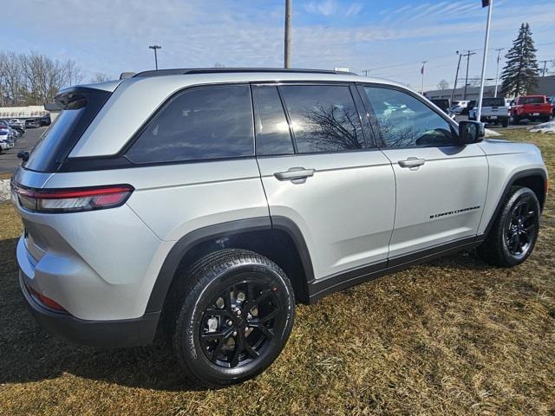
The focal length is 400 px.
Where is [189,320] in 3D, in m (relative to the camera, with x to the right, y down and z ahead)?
(-0.47, 0.60, 2.15)

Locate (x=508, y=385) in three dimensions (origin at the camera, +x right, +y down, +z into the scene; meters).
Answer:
(1.34, 1.02, 2.32)

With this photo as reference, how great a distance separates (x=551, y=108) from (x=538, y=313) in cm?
2940

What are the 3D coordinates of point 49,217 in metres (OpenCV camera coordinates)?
(-1.08, 0.04, 1.90)

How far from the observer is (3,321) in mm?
3223

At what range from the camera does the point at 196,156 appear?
224 cm

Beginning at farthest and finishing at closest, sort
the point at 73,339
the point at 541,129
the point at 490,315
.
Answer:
the point at 541,129 → the point at 490,315 → the point at 73,339

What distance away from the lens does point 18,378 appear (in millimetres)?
2529

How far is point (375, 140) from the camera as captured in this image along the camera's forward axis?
296cm

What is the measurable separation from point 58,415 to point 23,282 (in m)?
0.78

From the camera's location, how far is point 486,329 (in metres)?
2.89

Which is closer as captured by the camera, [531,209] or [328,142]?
[328,142]

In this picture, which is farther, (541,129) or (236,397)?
(541,129)

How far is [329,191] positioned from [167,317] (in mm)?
1223

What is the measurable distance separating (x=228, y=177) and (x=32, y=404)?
1.71 meters

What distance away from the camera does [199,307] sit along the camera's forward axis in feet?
7.09

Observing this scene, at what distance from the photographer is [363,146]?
2896mm

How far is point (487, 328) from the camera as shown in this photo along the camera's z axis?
291 cm

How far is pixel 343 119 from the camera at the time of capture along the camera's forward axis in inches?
113

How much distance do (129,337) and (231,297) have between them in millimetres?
584

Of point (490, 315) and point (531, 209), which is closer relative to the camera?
point (490, 315)

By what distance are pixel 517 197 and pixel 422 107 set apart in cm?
135

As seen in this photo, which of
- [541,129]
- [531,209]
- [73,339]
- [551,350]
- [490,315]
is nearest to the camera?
[73,339]
